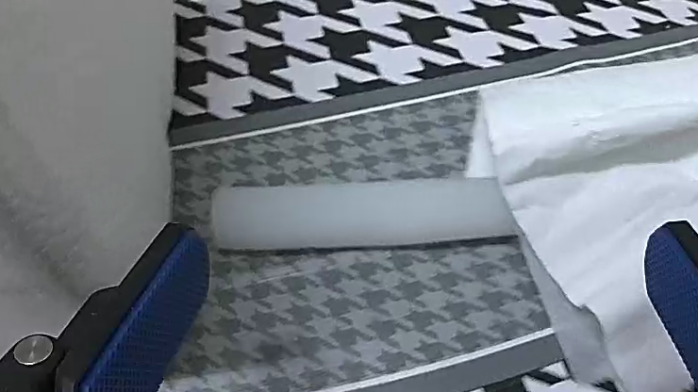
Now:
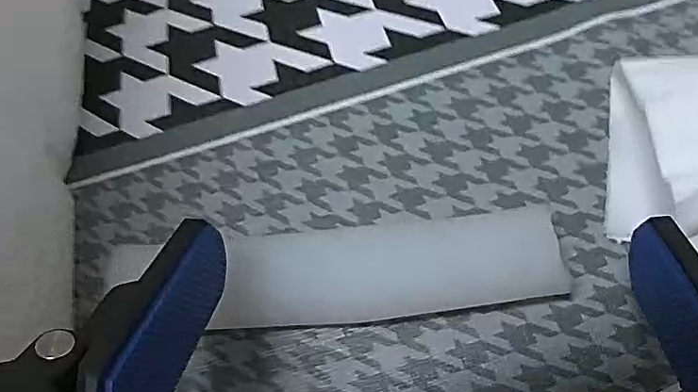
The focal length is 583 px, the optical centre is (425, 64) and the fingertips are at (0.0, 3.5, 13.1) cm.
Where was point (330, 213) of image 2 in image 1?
[380, 176]
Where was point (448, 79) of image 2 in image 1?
[466, 95]
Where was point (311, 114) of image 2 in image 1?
[365, 111]
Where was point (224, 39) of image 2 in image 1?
[294, 55]
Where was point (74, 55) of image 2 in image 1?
[171, 56]
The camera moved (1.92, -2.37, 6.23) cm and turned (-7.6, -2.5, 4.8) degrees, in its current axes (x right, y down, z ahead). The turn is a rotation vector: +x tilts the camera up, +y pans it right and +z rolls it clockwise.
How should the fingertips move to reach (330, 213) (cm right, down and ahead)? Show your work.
In image 1: (380, 176)
Lens distortion: small
Without the rotation = (380, 176) rotated by (7.6, 2.5, -4.8) degrees = (412, 100)
Shift in y = 100 - 213 = -113 px
Pixels from centre = 100 - 64 = 36 px
Depth = (focal length · move down - pixels from centre · move ahead) / shift = (583 · (-2.37) - 36 · 6.23) / (-113) = (-1381.71 - 224.28) / (-113) = -1605.99 / (-113) = 14.2 cm
Right of the camera ≈ -2.4 cm
Down from the camera ≈ 3.8 cm
From the fingertips = (right, down, depth) - fingertips = (-2.4, 3.8, 14.2) - (0.0, 3.5, 13.1) = (-2.4, 0.3, 1.1) cm
Between the fingers? maybe
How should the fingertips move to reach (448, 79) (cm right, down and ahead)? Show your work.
In image 1: (466, 95)
Lens distortion: small
Without the rotation = (466, 95) rotated by (7.6, 2.5, -4.8) degrees = (491, 13)
Shift in y = 13 - 79 = -66 px
Pixels from centre = 13 - 64 = -51 px
Depth = (focal length · move down - pixels from centre · move ahead) / shift = (583 · (-2.37) - (-51) · 6.23) / (-66) = (-1381.71 - (-317.73)) / (-66) = -1063.98 / (-66) = 16.1 cm
Right of the camera = (x - centre x) · depth / focal length = (448 - 425) · 16.1 / 583 = 0.6 cm
Down from the camera = (y - centre y) · depth / focal length = (79 - 64) · 16.1 / 583 = 0.4 cm
From the fingertips = (right, down, depth) - fingertips = (0.6, 0.4, 16.1) - (0.0, 3.5, 13.1) = (0.6, -3.1, 3.0) cm
Between the fingers? no
